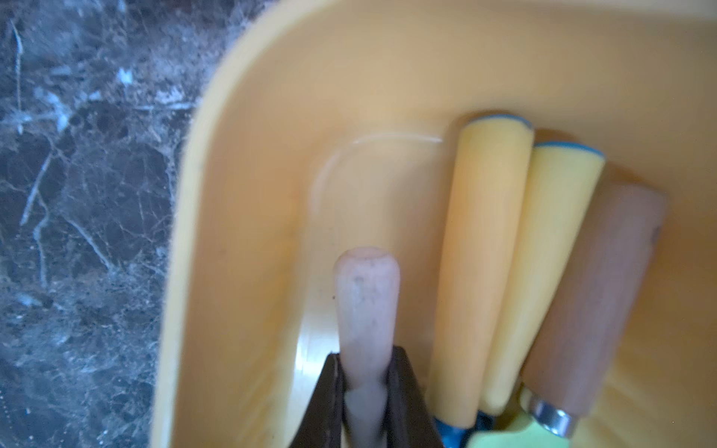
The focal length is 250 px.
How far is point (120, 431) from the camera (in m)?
0.145
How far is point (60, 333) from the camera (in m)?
0.144
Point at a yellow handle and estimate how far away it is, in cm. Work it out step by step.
Location: (496, 137)
Endpoints: (446, 422), (500, 115)
Size in pixels = sqrt((500 - 446)^2 + (422 - 115)^2) = 312 px
Real size: about 11.0 cm
Depth = focal length * real size / size in pixels = 250 * 11.0 / 312 = 8.8 cm
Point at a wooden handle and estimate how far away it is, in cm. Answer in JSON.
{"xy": [603, 288], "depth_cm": 9.1}
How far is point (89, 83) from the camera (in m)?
0.132
